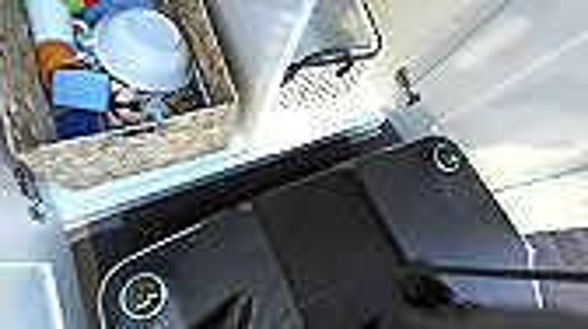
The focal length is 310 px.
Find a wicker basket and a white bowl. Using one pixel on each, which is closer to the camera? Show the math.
Wicker basket: pixel (124, 141), depth ≈ 47.0 cm
White bowl: pixel (145, 47), depth ≈ 55.3 cm
Depths: 47.0 < 55.3
Answer: wicker basket
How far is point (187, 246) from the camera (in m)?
0.436
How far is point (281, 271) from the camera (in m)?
0.482
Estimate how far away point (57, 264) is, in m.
0.491
